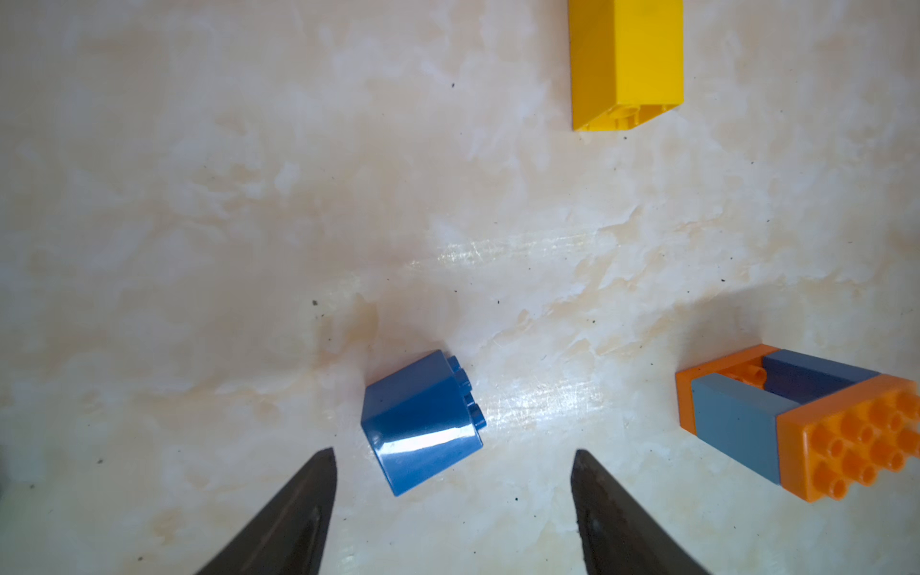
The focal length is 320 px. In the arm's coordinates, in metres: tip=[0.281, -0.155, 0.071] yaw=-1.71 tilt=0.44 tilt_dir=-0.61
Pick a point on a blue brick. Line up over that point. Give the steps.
Blue brick: at (420, 423)
Where the gripper would land: (439, 419)
Gap right in the picture ≈ -0.007 m
Gap up in the picture ≈ -0.001 m
Picture right, in the arm's axes = (cos(yaw), sin(yaw)) = (cos(-1.71), sin(-1.71)) = (-0.139, -0.990)
Picture up, in the arm's axes = (-sin(yaw), cos(yaw)) = (0.990, -0.139)
Move = gap right × picture right + gap up × picture up = -0.007 × (-0.139, -0.990) + (-0.001) × (0.990, -0.139) = (0.000, 0.007) m
New position = tip + move = (0.281, -0.155) + (0.000, 0.007) = (0.281, -0.148) m
Distance to move = √(0.000² + 0.007²) = 0.007 m
Already lined up (within 0.02 m)? 0.007 < 0.02, so yes
